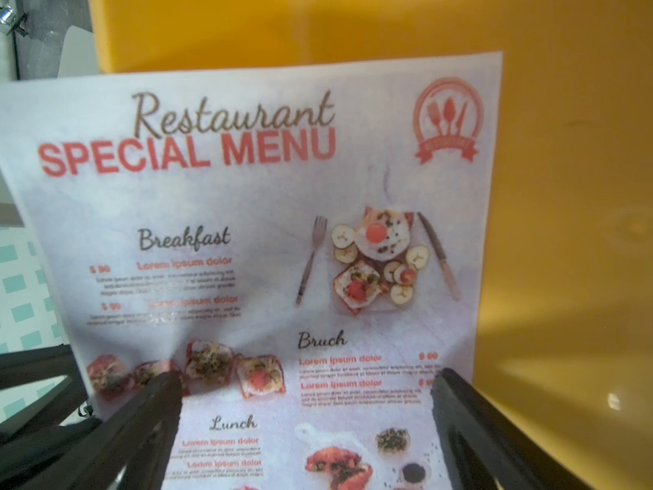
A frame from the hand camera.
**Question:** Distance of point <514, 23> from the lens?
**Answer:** 7.4 centimetres

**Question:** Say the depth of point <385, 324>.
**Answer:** 10.0 centimetres

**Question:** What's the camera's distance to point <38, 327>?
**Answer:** 55.2 centimetres

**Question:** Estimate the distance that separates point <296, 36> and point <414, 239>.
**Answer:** 6.6 centimetres

